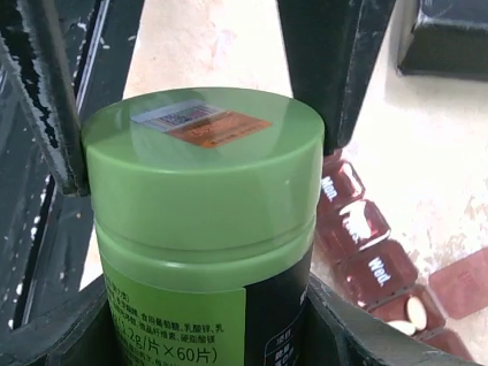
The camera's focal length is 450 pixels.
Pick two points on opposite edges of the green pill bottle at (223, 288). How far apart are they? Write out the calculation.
True size ≈ 4.4 cm
Edges: (107, 288), (305, 288)
Apparent size = 305 - 107 = 198 px
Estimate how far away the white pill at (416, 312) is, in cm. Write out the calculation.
True size ≈ 1.9 cm
Edges: (411, 297), (422, 330)
Apparent size = √((422 - 411)² + (330 - 297)²) = 35 px
Depth = focal length × true size / apparent size = 450 × 1.9 / 35 = 24.4 cm
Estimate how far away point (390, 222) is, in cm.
28.8
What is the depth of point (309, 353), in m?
0.116
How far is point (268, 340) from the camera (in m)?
0.099
